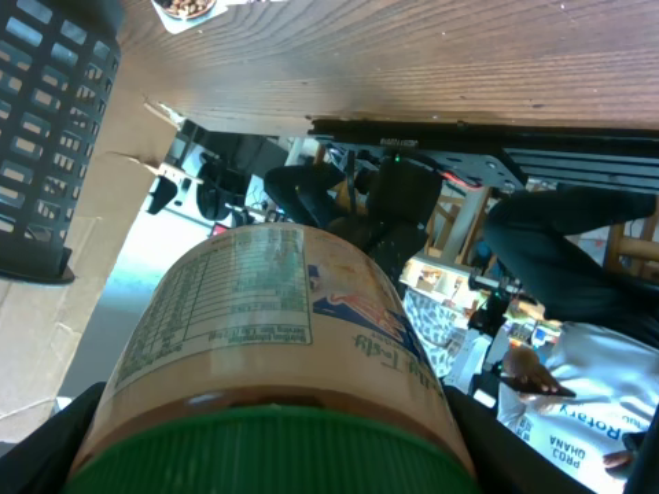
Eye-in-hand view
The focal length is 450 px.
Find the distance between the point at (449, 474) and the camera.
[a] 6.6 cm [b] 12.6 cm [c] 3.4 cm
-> a
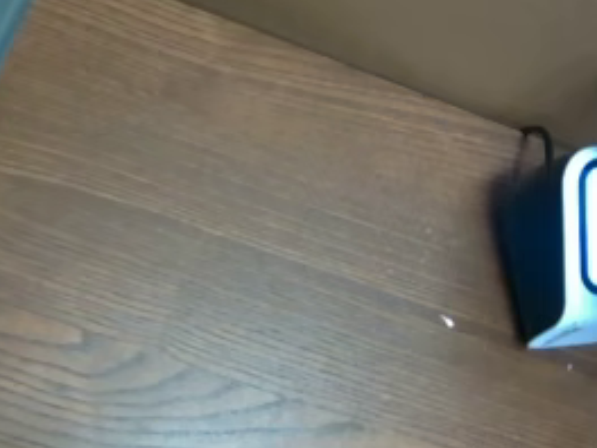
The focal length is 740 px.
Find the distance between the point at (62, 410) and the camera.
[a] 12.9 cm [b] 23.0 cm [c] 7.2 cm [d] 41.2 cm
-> d
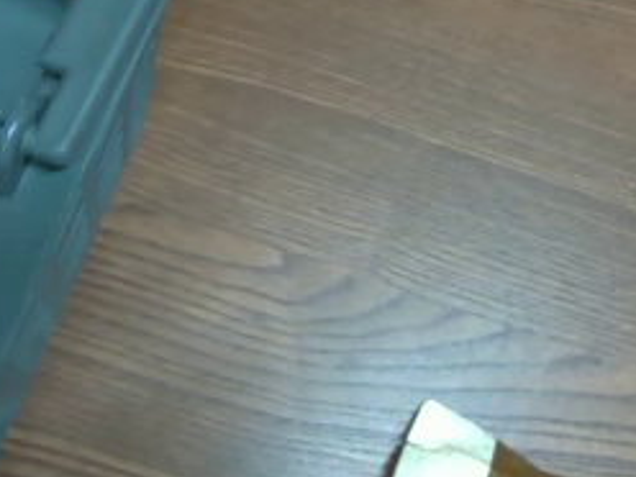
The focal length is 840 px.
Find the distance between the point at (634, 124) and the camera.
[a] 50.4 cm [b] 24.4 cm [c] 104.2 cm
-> a
